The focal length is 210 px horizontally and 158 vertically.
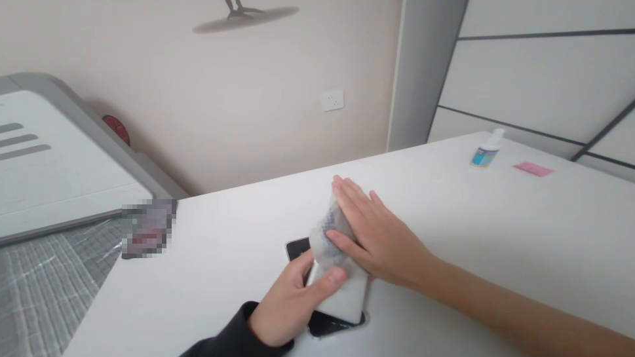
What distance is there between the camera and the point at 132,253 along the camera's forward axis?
0.380 m

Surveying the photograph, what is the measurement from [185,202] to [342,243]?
0.421 meters

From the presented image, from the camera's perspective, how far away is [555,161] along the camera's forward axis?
0.480m

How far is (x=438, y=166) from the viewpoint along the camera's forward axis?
496mm

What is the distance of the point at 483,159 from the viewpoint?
0.447 m

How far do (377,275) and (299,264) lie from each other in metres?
0.086

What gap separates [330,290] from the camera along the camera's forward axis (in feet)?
0.684

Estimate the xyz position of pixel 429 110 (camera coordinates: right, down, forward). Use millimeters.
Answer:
(391, -328, 770)

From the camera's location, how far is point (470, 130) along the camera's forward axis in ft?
2.464

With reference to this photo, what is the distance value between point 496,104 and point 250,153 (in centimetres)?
91.6

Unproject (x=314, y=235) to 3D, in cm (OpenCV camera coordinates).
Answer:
(-0.6, 8.8, 25.9)

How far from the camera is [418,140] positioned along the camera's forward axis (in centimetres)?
90.1

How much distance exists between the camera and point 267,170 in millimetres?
1078

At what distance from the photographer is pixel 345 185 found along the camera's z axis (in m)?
0.303

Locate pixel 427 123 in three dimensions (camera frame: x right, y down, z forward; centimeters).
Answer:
(40.5, -27.8, 81.7)

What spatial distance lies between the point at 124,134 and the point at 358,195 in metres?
0.837
